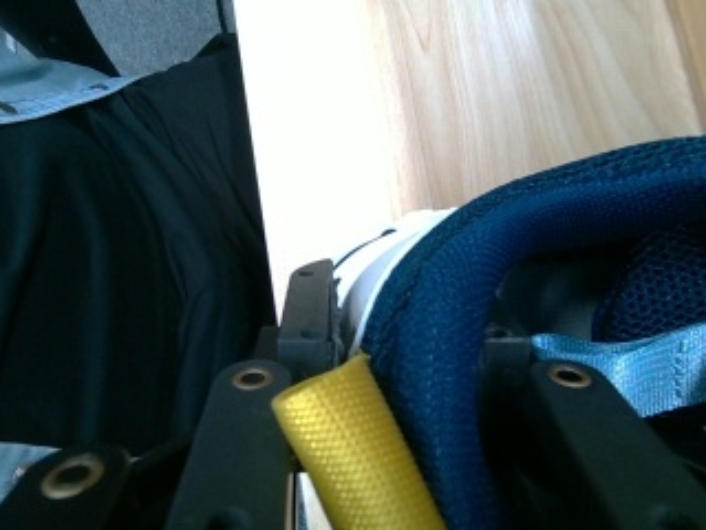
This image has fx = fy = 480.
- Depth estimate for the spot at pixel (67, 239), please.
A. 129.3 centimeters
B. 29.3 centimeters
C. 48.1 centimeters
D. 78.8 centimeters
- B. 29.3 centimeters
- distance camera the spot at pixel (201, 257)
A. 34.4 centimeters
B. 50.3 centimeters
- A. 34.4 centimeters
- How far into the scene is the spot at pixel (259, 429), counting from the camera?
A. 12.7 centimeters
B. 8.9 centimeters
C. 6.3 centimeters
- C. 6.3 centimeters
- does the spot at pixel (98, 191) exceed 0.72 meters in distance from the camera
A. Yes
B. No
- B. No
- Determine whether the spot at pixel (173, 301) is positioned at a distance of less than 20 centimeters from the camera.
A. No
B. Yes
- A. No
